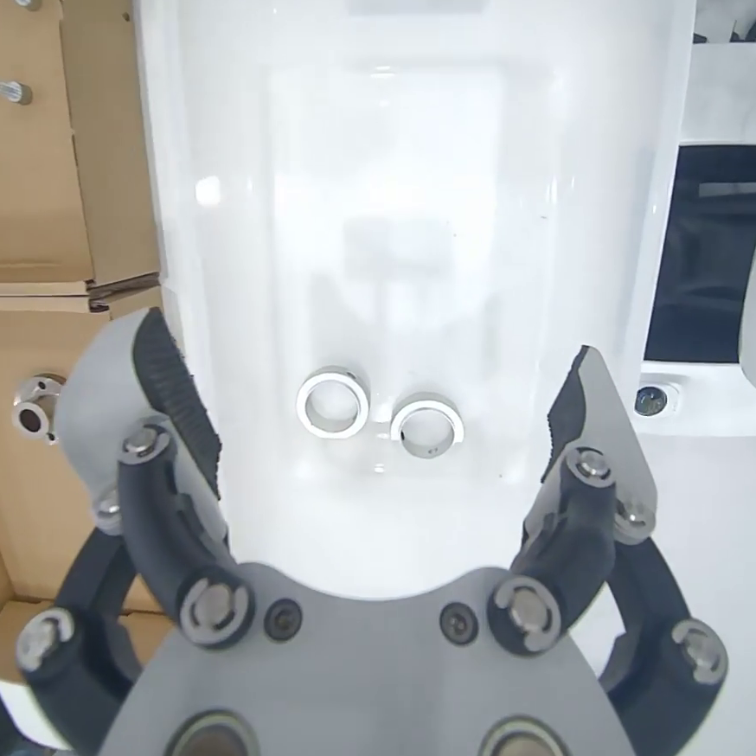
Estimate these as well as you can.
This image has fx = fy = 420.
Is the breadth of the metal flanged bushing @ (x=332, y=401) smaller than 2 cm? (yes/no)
No.
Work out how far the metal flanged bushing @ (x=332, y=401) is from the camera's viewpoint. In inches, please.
About 11.4 in.
